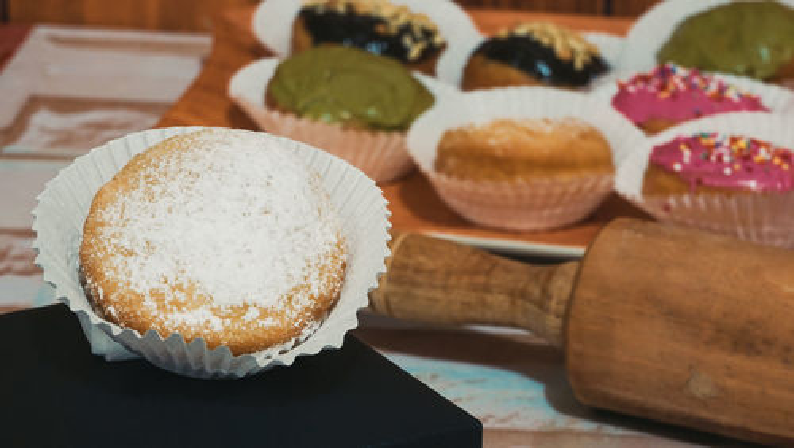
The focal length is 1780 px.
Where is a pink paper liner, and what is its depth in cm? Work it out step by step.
Position in the image: (529, 193)
Edges: (410, 153), (640, 143)
Size in the image = √((640 - 410)² + (153 - 143)²) = 230 px
True size ≈ 8.7 cm
Depth = focal length · true size / size in the image = 1780 · 8.7 / 230 = 67.3 cm
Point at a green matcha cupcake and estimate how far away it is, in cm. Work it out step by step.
Position in the image: (339, 105)
Edges: (234, 78), (410, 123)
Size in the image = √((410 - 234)² + (123 - 78)²) = 182 px
True size ≈ 7.3 cm
Depth = focal length · true size / size in the image = 1780 · 7.3 / 182 = 71.4 cm
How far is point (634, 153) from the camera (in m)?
0.67
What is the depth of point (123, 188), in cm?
45.1
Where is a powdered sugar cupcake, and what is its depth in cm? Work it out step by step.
Position in the image: (210, 250)
Edges: (35, 243), (385, 253)
Size in the image = √((385 - 35)² + (253 - 243)²) = 350 px
True size ≈ 8.8 cm
Depth = focal length · true size / size in the image = 1780 · 8.8 / 350 = 44.8 cm
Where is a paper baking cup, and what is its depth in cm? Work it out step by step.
Position in the image: (196, 353)
Edges: (34, 245), (383, 264)
Size in the image = √((383 - 34)² + (264 - 245)²) = 350 px
True size ≈ 9.0 cm
Depth = focal length · true size / size in the image = 1780 · 9.0 / 350 = 45.8 cm
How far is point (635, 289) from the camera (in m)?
0.53
